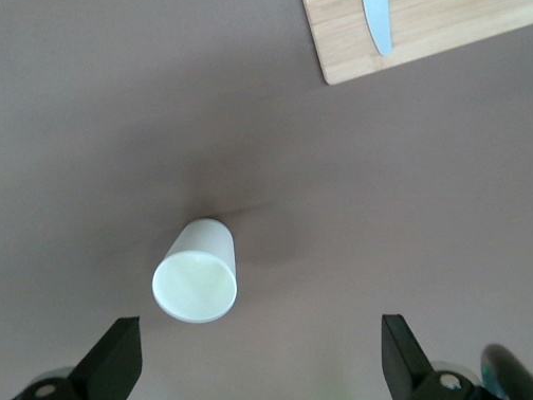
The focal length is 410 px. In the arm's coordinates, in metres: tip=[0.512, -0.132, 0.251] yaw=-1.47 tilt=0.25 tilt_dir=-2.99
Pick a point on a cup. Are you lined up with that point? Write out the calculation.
Cup: at (196, 273)
Going straight down, the gripper lands at: (270, 139)
Error right in the image: about -0.074 m
Error up in the image: about -0.117 m
Image right, in the arm's axes = (cos(yaw), sin(yaw)) = (cos(-1.47), sin(-1.47)) = (0.101, -0.995)
Image up, in the arm's axes = (-sin(yaw), cos(yaw)) = (0.995, 0.101)
Move = error right * image right + error up * image up = -0.074 * (0.101, -0.995) + (-0.117) * (0.995, 0.101) = (-0.124, 0.062) m
Target = tip + move = (0.512, -0.132) + (-0.124, 0.062) = (0.388, -0.070) m
Length of the move = sqrt((-0.124)^2 + 0.062^2) = 0.139 m
Lined up (within 0.02 m)? 0.139 >= 0.02, so no
